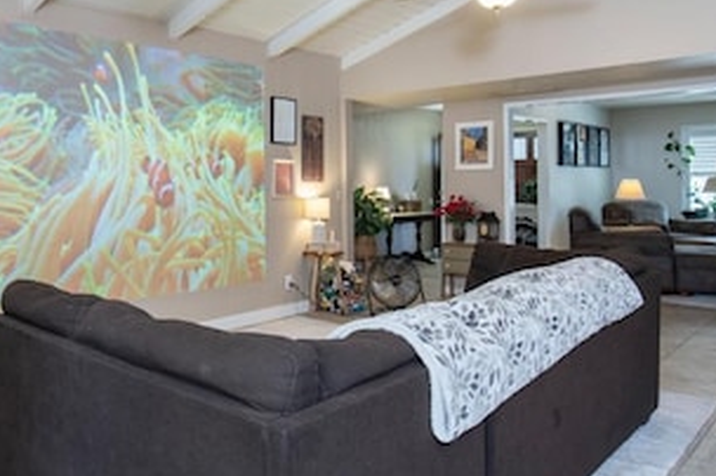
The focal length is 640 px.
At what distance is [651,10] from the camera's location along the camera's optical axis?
537 cm

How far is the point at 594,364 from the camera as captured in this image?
9.69ft

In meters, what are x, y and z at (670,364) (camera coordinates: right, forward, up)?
(2.05, 5.21, -0.83)

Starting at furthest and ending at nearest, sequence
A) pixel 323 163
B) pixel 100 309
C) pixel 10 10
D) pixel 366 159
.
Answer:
pixel 366 159
pixel 323 163
pixel 10 10
pixel 100 309

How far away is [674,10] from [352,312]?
354cm

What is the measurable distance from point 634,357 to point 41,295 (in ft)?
9.09

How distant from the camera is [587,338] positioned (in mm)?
2843

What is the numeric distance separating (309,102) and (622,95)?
9.48 ft

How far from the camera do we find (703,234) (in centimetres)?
924

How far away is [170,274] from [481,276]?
2367mm

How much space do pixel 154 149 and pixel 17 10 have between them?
57.0 inches

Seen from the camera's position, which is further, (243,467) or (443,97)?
(443,97)

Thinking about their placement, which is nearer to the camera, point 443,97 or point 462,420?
point 462,420

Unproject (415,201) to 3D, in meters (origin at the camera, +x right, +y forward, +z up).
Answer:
(0.78, 10.40, 0.61)

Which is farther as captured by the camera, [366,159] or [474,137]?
[366,159]

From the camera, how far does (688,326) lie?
6547 mm

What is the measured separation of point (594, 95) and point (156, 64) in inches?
166

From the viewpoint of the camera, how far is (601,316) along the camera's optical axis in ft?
9.71

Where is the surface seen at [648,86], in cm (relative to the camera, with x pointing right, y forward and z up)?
(254, 653, 144)

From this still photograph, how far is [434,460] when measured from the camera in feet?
6.07

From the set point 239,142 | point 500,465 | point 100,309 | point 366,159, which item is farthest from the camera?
point 366,159

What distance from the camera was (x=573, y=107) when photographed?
32.5 feet

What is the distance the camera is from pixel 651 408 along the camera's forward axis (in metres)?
3.89
